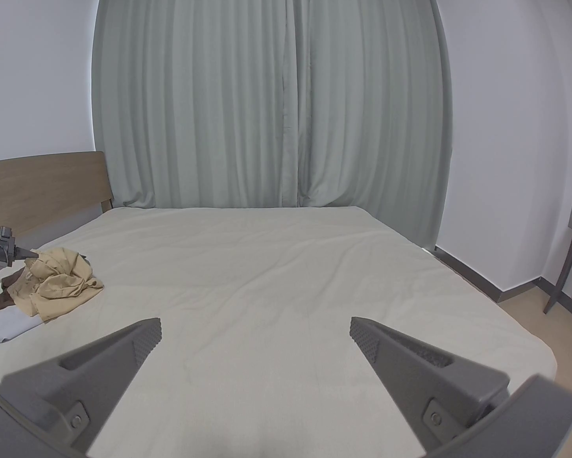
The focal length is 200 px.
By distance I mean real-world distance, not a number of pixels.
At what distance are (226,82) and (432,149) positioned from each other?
5.289 feet

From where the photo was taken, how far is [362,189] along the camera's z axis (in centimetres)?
149.7

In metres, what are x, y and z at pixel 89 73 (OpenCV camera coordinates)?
(-1.463, -1.196, 0.843)

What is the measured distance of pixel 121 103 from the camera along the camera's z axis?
3.357 ft

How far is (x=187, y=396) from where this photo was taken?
0.877 feet

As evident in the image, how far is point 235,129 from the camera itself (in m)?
1.247

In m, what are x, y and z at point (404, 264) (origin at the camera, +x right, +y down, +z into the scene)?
(0.459, 0.136, 0.740)

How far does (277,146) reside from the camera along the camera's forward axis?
1349mm

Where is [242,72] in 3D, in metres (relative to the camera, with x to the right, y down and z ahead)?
(-0.260, -1.042, 1.121)

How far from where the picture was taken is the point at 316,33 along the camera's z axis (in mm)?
1041

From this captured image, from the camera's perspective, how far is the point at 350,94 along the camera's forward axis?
4.001 feet

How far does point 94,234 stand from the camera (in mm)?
816

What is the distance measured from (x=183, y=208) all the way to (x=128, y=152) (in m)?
0.610

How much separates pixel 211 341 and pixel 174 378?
0.364ft

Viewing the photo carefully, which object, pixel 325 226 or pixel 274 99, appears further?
pixel 274 99

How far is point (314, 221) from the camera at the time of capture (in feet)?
3.884

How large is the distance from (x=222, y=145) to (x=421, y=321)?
140.1cm

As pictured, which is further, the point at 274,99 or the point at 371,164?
the point at 371,164

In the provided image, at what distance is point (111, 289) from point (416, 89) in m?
2.100

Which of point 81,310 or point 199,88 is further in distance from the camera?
point 199,88

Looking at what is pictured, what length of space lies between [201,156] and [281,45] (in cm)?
95.9
